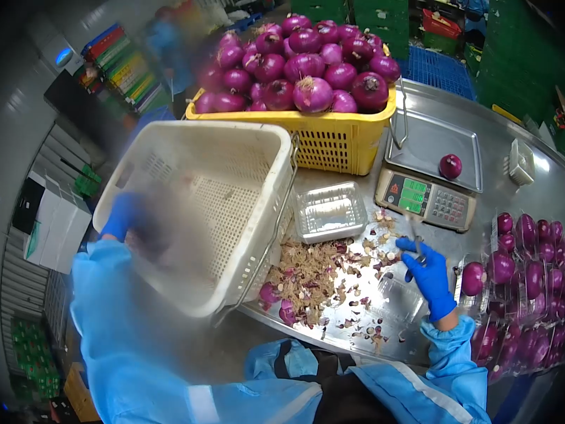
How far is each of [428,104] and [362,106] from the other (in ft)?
2.887

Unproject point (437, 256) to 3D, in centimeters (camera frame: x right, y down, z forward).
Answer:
(27.3, 7.9, 30.5)

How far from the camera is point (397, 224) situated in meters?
0.570

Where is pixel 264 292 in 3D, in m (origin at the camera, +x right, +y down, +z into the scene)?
(-0.050, 0.229, 0.585)

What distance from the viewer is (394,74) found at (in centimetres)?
37.4

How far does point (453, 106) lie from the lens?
871 millimetres

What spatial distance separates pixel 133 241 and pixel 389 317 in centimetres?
71.5

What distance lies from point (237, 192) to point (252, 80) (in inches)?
15.18

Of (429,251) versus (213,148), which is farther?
(213,148)

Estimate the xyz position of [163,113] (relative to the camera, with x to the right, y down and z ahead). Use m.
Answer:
(-1.046, -0.866, 1.575)

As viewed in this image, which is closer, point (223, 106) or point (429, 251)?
point (429, 251)

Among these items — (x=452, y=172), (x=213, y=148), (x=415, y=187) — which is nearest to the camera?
(x=452, y=172)

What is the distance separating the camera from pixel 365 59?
393 millimetres

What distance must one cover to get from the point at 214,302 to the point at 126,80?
9.815ft

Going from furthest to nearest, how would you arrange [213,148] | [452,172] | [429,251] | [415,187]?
1. [213,148]
2. [415,187]
3. [452,172]
4. [429,251]

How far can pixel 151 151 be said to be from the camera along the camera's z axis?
0.683 m

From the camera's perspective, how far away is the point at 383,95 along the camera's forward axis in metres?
0.393

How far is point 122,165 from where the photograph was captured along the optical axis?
1.946ft

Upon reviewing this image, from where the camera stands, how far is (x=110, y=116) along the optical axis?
6.725 ft

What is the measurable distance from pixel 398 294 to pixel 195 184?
803mm

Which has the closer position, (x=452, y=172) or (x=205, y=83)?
(x=452, y=172)

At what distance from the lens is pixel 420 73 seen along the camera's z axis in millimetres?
1536

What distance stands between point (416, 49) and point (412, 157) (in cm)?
241.9
